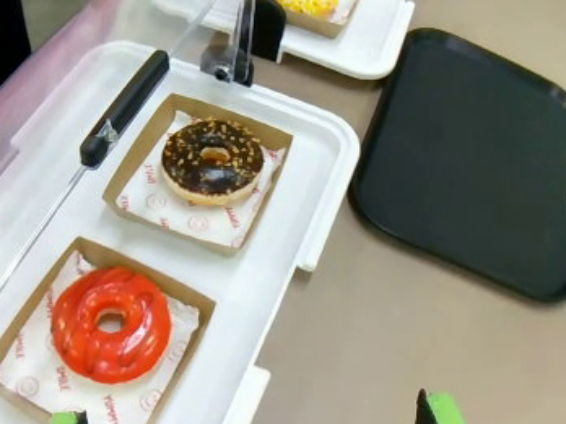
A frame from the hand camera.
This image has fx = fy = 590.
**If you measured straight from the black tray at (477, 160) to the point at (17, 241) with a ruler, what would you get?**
50.4 cm.

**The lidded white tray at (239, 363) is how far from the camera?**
45.2 cm.

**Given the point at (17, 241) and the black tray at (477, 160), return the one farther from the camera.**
The black tray at (477, 160).

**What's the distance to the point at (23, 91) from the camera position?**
35.7 cm.

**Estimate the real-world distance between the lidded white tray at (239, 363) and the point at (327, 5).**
45.7 cm.

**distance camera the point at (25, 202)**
30.0 cm.

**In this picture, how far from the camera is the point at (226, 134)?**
54.6 cm.

